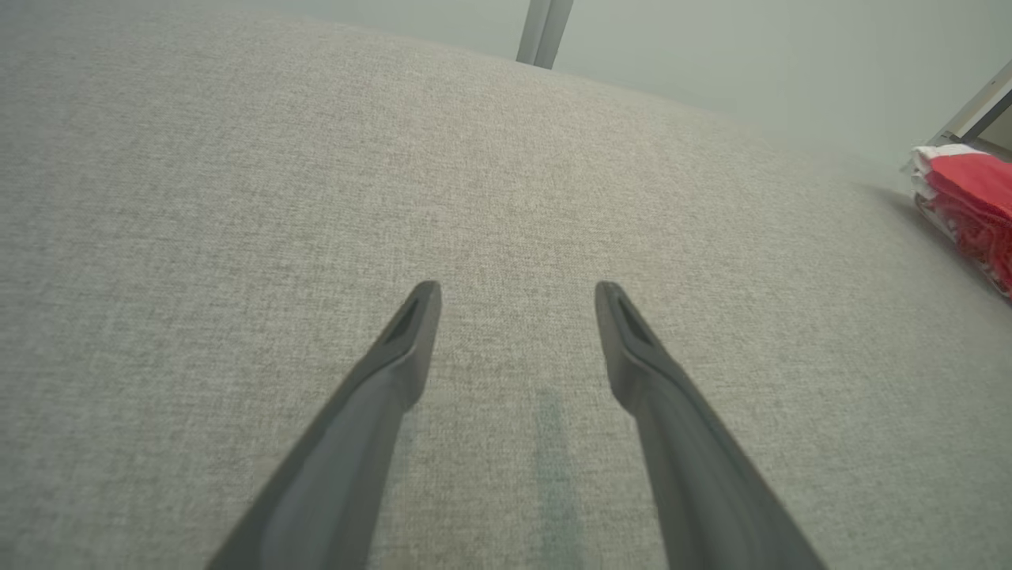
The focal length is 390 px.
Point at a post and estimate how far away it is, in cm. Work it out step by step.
Pixel: (542, 31)
Edges: (523, 25), (562, 35)
Apparent size = √((562 − 523)² + (35 − 25)²) = 40 px
Actual size ≈ 6.9 cm
Depth = focal length × actual size / apparent size = 390 × 6.9 / 40 = 67.3 cm
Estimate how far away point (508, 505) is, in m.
0.11
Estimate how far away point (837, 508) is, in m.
0.14
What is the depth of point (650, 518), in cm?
11.8
